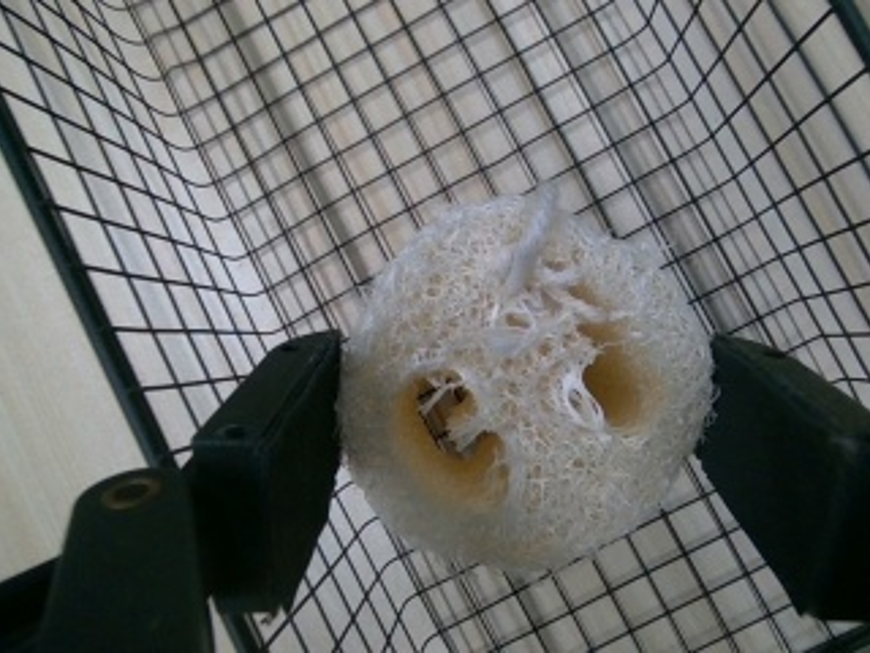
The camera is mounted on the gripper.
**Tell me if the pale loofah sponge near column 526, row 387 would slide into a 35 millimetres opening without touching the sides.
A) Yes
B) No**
B) No

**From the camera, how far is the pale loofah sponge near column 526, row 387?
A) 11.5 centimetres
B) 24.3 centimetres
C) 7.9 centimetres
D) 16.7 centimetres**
C) 7.9 centimetres

